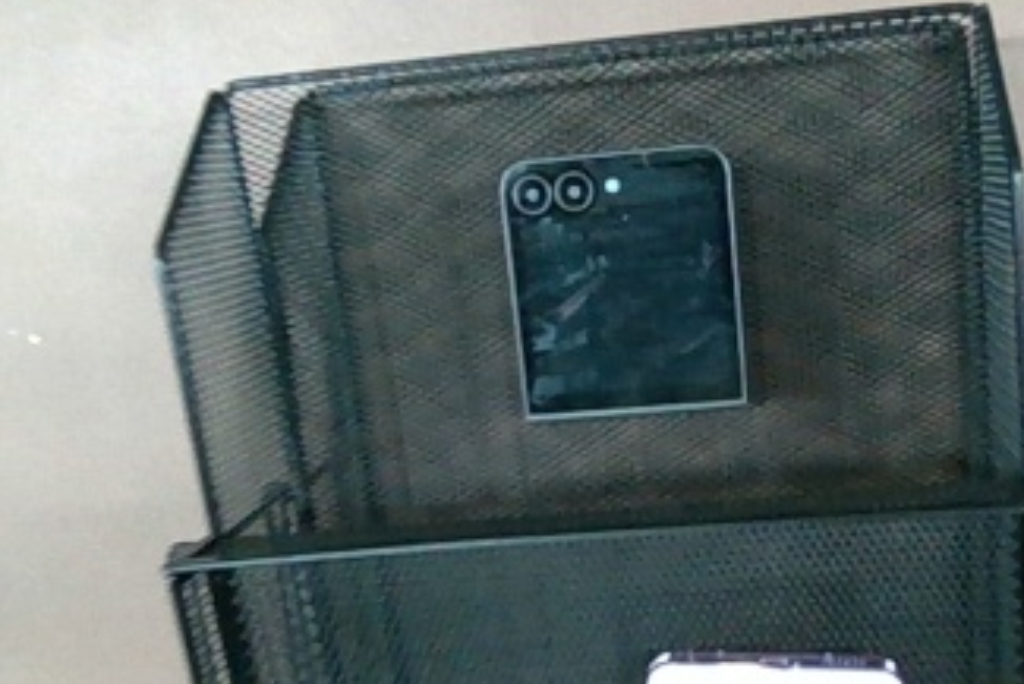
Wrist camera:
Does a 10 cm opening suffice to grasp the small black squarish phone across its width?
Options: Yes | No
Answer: Yes
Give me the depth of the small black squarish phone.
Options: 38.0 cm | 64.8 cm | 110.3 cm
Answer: 38.0 cm
